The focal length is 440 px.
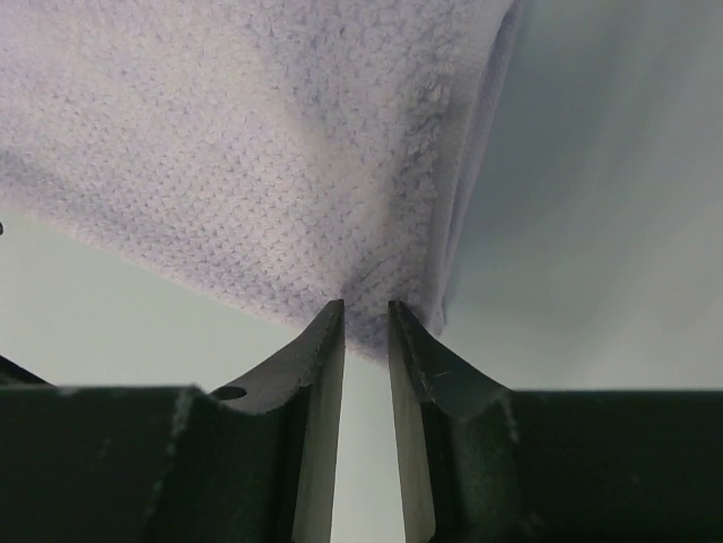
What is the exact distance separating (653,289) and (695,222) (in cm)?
2.1

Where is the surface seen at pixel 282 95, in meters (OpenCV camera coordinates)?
(-0.027, -0.059, 0.144)

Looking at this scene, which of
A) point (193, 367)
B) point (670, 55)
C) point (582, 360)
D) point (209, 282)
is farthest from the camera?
point (193, 367)

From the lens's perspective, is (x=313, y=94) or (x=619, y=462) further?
(x=313, y=94)

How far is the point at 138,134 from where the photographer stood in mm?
186

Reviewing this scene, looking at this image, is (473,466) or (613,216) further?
(613,216)

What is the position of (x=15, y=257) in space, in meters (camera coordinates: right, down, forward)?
(-0.214, -0.011, 0.266)

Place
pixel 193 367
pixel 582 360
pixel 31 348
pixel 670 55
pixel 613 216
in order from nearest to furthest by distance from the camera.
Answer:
1. pixel 670 55
2. pixel 613 216
3. pixel 582 360
4. pixel 193 367
5. pixel 31 348

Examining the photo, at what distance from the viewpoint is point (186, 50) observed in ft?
0.512

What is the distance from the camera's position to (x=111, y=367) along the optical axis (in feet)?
0.938

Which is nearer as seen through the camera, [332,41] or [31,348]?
[332,41]

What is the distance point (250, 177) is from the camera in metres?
0.168

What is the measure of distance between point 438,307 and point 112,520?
12.8 cm

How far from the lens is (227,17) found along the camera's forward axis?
0.141 meters

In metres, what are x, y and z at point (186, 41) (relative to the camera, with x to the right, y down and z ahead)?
(-0.063, -0.082, 0.154)

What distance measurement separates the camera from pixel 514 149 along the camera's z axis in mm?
119

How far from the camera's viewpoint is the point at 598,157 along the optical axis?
112 mm

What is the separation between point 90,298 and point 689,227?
281 mm

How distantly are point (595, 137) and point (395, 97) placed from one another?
5.4cm

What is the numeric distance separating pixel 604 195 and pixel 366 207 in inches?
2.77

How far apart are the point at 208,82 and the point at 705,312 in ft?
0.576

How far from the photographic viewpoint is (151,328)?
0.241 m

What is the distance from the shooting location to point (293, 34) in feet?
0.435
